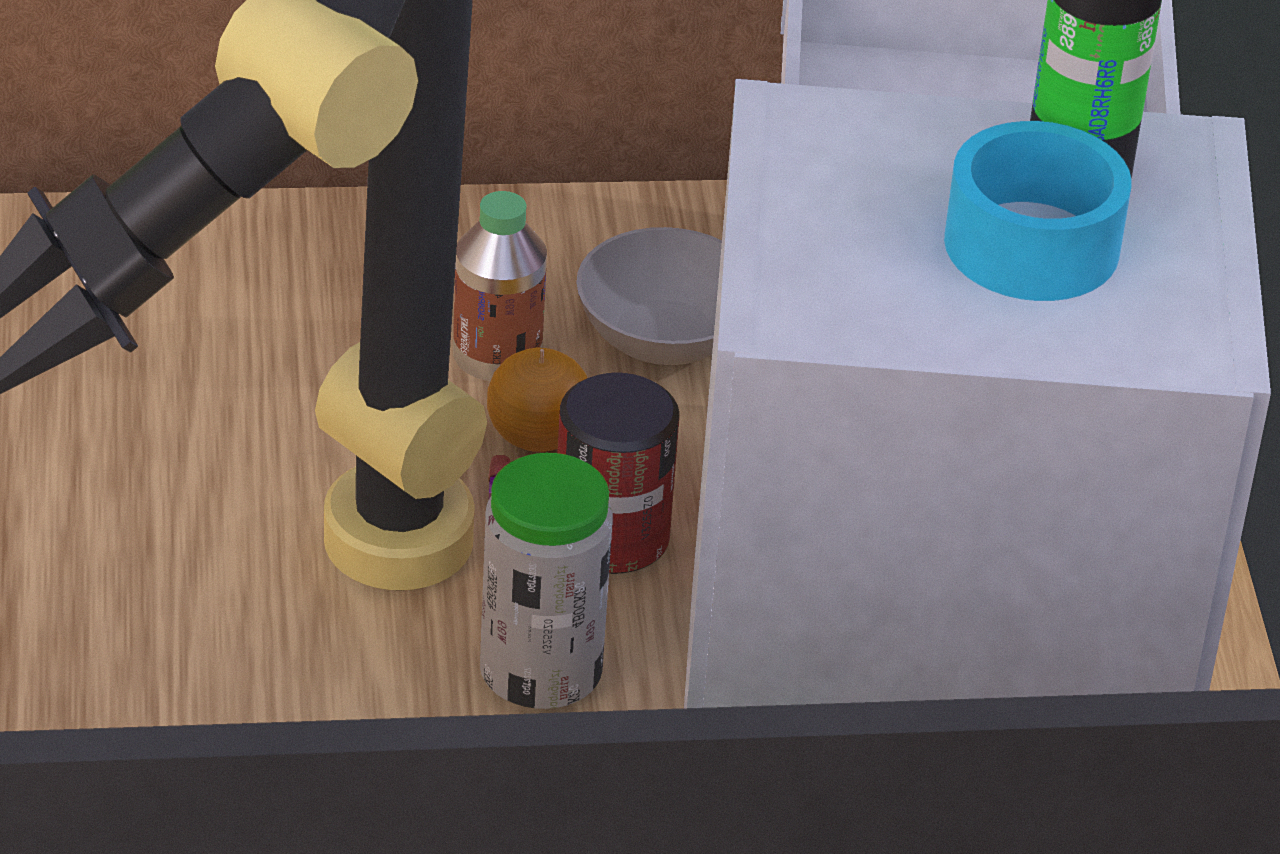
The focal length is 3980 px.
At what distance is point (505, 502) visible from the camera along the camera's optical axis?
7.617 ft

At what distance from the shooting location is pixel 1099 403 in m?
2.06

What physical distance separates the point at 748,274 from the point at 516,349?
0.54 metres

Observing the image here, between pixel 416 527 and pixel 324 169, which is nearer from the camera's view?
pixel 416 527

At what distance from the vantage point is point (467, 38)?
225.5cm

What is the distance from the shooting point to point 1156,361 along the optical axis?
2.07 metres

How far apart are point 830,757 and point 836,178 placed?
47.9 centimetres

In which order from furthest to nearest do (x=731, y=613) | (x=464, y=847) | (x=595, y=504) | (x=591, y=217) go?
(x=591, y=217)
(x=595, y=504)
(x=731, y=613)
(x=464, y=847)

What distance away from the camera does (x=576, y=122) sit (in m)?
2.84

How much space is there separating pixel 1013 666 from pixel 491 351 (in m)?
0.56

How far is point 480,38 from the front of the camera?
2782mm

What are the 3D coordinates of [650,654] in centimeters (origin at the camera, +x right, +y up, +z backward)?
(0.6, -14.0, -244.8)

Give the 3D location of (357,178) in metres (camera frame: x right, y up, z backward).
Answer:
(-0.202, 0.178, -2.852)

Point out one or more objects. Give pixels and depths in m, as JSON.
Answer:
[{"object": "bowl", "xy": [654, 293], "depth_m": 2.701}, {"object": "jar", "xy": [545, 580], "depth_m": 2.329}]

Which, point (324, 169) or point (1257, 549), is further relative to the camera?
point (1257, 549)

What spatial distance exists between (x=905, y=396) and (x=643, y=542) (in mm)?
451

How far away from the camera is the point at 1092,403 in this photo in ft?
6.75

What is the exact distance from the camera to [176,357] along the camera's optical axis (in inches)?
103.77
